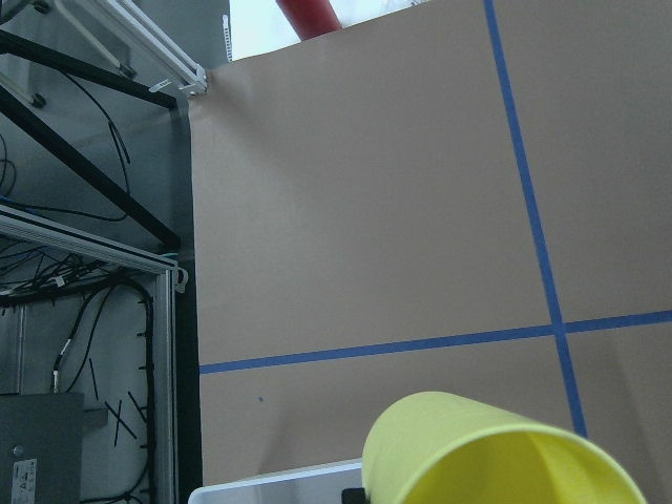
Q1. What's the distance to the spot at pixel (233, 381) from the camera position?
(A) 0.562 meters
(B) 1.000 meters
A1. (A) 0.562 meters

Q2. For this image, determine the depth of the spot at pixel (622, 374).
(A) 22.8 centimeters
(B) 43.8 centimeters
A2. (B) 43.8 centimeters

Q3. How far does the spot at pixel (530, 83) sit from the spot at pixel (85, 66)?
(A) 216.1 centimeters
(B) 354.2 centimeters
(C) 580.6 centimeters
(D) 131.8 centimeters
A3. (D) 131.8 centimeters

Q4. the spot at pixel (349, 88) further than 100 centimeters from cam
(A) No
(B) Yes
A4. (A) No

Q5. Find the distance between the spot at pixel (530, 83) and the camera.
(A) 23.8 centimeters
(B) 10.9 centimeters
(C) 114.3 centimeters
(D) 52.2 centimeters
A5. (D) 52.2 centimeters

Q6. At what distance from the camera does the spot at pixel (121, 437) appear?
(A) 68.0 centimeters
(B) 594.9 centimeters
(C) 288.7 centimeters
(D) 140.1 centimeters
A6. (D) 140.1 centimeters

